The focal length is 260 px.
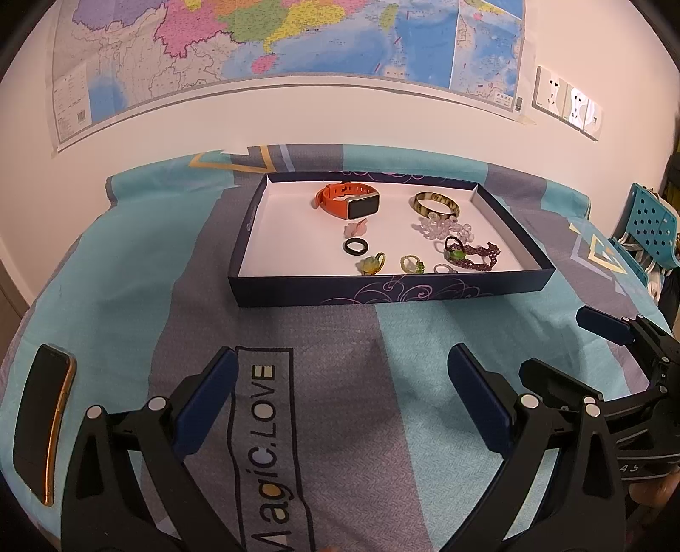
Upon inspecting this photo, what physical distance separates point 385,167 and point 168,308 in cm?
34.0

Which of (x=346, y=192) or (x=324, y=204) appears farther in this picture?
(x=346, y=192)

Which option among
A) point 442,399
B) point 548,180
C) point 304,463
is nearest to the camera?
point 304,463

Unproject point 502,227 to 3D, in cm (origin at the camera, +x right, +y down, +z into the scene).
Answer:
(20.2, -5.9, 28.1)

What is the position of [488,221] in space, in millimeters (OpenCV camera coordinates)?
(197, -71, 306)

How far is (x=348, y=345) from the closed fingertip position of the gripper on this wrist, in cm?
4.5

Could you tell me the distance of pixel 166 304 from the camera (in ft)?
0.59

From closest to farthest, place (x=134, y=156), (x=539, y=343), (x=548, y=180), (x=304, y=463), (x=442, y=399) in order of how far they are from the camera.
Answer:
(x=304, y=463) → (x=442, y=399) → (x=539, y=343) → (x=134, y=156) → (x=548, y=180)

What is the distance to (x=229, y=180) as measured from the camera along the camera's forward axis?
358 millimetres

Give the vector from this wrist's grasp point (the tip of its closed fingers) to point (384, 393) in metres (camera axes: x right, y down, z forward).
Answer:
(0.027, 0.039, 0.017)

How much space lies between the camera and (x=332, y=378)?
154 mm

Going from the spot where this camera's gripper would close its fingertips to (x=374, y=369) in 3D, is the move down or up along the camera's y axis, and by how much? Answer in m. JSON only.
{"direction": "down", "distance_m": 0.026}

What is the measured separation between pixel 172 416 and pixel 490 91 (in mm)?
513

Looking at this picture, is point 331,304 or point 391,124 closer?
point 331,304

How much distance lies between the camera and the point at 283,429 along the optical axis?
0.417 ft

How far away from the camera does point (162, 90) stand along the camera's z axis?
255mm

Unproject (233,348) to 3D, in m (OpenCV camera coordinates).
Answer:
(-0.073, 0.050, 0.161)

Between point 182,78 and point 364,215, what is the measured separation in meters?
0.35

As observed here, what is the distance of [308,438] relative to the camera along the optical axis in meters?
0.12

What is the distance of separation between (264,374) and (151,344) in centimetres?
9.4

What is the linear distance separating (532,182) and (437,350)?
448 millimetres

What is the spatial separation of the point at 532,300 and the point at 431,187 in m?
0.20

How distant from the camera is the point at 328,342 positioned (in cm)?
17.3

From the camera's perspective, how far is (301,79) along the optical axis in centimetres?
28.9

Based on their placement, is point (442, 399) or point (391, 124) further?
point (391, 124)

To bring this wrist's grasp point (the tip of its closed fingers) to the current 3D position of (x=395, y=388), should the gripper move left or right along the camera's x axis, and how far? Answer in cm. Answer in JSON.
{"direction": "right", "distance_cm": 3.4}

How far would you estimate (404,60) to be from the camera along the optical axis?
0.895 feet
